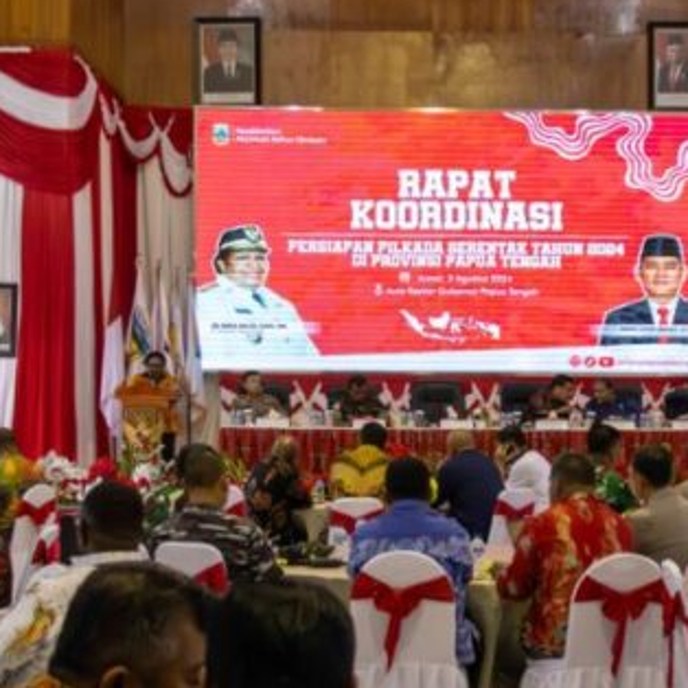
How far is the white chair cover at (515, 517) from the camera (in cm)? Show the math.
Endpoints: (529, 490), (489, 544)
Real span: about 30.7 cm
Span in pixels = sqrt((529 - 489)^2 + (544 - 490)^2) = 67 px
Focal length: about 1450 px
Distance = focal length * real span / span in pixels = 1450 * 30.7 / 67 = 664.4 cm
